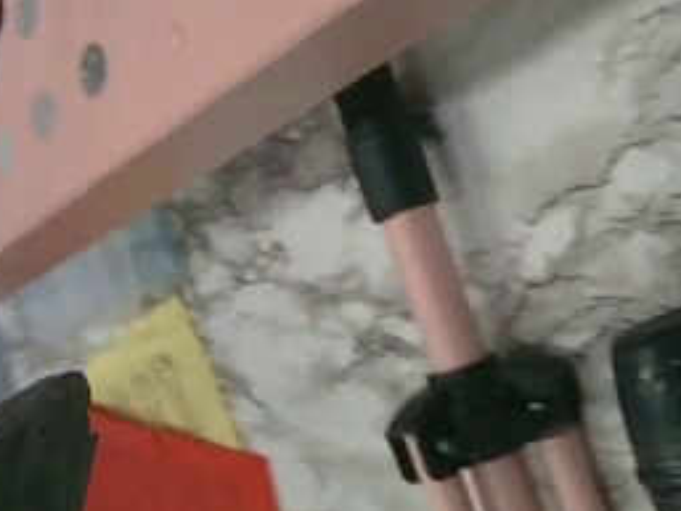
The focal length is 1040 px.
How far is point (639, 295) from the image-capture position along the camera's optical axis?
1.005 ft

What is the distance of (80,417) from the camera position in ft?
0.488

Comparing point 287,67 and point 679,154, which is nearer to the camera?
point 287,67

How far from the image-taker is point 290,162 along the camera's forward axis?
0.439 metres

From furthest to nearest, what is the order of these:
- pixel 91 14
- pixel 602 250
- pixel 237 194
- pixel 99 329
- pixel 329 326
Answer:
pixel 99 329 → pixel 237 194 → pixel 329 326 → pixel 91 14 → pixel 602 250

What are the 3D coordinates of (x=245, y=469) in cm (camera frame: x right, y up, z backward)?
(-4.8, -10.9, -53.6)

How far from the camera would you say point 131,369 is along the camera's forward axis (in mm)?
624

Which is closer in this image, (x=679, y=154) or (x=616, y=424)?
(x=679, y=154)

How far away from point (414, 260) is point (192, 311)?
0.757 ft

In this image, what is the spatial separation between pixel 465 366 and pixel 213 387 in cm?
23.7

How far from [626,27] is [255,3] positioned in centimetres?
10.9

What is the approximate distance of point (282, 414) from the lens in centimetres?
49.8

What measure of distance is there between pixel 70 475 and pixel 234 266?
35.8 cm

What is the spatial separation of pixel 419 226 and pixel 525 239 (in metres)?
0.035

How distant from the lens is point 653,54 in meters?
0.283

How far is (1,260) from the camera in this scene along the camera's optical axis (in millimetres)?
383

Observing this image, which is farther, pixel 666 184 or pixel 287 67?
pixel 666 184

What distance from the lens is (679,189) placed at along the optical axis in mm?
287

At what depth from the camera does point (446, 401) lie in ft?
1.078

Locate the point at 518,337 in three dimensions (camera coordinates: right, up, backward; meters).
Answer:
(0.061, -0.028, -0.354)

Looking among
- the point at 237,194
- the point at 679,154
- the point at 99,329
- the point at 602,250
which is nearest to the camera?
the point at 679,154

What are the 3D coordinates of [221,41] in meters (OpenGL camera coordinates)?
(-0.036, 0.067, -0.328)

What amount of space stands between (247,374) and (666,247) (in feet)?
0.879
